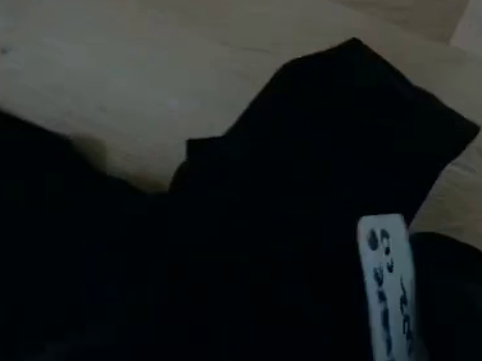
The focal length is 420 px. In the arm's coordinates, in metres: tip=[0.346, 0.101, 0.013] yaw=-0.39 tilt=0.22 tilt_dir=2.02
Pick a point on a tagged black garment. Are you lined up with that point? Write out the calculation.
Tagged black garment: pixel (200, 264)
Spot straight below the gripper: (315, 278)
Gap right in the picture ≈ -0.028 m
Gap up in the picture ≈ 0.006 m
Picture right, in the arm's axes = (cos(yaw), sin(yaw)) = (cos(-0.39), sin(-0.39)) = (0.925, -0.380)
Picture up, in the arm's axes = (-sin(yaw), cos(yaw)) = (0.380, 0.925)
Move = gap right * picture right + gap up * picture up = -0.028 * (0.925, -0.380) + 0.006 * (0.380, 0.925) = (-0.024, 0.016) m
New position = tip + move = (0.346, 0.101) + (-0.024, 0.016) = (0.322, 0.117) m
Length of the move = sqrt((-0.024)^2 + 0.016^2) = 0.029 m
Lined up (within 0.02 m)? 0.029 >= 0.02, so no
